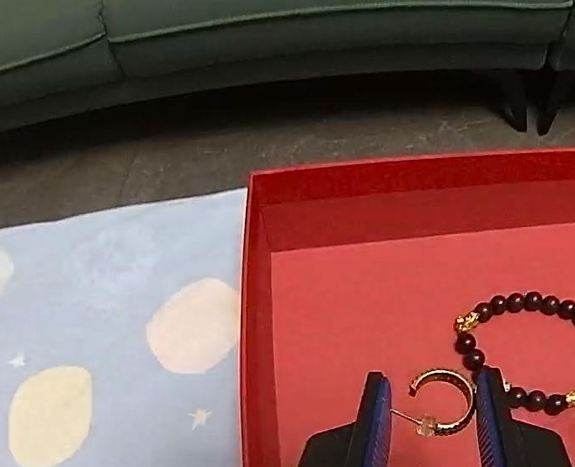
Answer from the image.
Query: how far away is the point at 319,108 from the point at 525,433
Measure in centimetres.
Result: Roughly 97.6 cm in a straight line.
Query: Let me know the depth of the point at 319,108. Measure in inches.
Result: Roughly 40.1 in from the viewpoint.
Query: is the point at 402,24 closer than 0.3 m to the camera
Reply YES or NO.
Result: NO
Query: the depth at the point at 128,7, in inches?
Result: Approximately 27.3 in.
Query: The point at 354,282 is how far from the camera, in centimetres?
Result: Its depth is about 23.0 cm.
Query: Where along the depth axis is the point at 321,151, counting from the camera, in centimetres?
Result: 92.5 cm or so.
